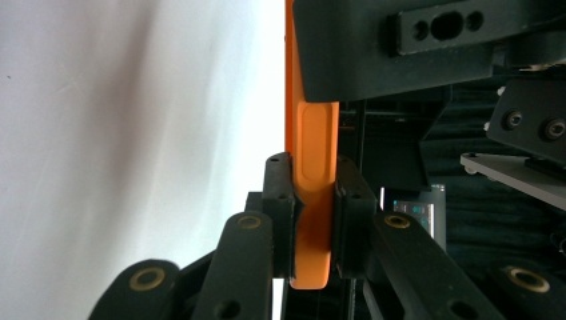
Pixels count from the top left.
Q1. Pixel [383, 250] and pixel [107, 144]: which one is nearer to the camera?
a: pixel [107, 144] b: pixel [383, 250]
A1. b: pixel [383, 250]

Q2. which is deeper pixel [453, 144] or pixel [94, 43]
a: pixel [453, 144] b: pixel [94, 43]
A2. a: pixel [453, 144]

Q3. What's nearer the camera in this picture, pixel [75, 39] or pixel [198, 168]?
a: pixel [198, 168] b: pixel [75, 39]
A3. b: pixel [75, 39]

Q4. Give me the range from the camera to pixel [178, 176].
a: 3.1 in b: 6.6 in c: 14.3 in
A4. b: 6.6 in

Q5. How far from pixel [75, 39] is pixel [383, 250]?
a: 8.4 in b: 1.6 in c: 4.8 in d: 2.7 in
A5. c: 4.8 in

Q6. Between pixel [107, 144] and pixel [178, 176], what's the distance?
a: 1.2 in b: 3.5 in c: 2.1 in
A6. c: 2.1 in

